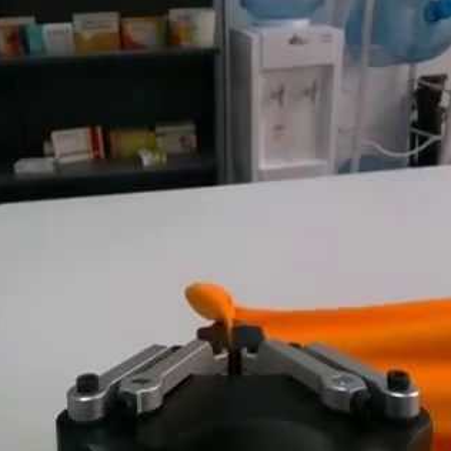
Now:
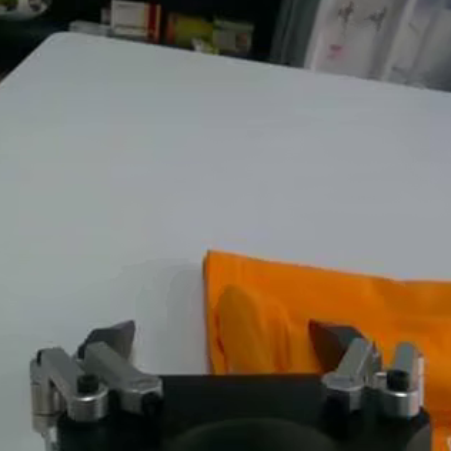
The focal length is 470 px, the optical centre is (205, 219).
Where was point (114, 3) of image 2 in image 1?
[55, 135]
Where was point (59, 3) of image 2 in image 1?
[0, 147]
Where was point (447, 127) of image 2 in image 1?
[422, 213]
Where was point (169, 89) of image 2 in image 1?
[114, 249]
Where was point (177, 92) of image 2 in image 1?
[124, 250]
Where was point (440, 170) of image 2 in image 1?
[434, 274]
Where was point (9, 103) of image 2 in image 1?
out of view
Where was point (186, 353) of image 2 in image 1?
out of view
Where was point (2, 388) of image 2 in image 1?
out of view
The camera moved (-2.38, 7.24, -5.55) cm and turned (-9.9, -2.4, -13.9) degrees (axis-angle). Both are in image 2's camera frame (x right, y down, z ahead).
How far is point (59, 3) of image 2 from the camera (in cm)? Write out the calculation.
Match in image 1: (0, 147)
Lens distortion: small
Corrected for the turn = (0, 147) rotated by (9.9, 2.4, 13.9) degrees = (47, 16)
Shift in y = 16 - 3 = 13 px
Pixels from centre = 16 - 219 = -203 px
Depth = (focal length * move down - pixels from centre * move ahead) / shift = (470 * 7.24 - (-203) * (-5.55)) / 13 = (3402.8 - 1126.65) / 13 = 2276.15 / 13 = 175.1 cm
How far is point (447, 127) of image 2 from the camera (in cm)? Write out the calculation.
Match in image 1: (422, 213)
Lens distortion: small
Corrected for the turn = (422, 213) rotated by (9.9, 2.4, 13.9) degrees = (453, 187)
Shift in y = 187 - 127 = 60 px
Pixels from centre = 187 - 219 = -32 px
Depth = (focal length * move down - pixels from centre * move ahead) / shift = (470 * 7.24 - (-32) * (-5.55)) / 60 = (3402.8 - 177.6) / 60 = 3225.2 / 60 = 53.8 cm
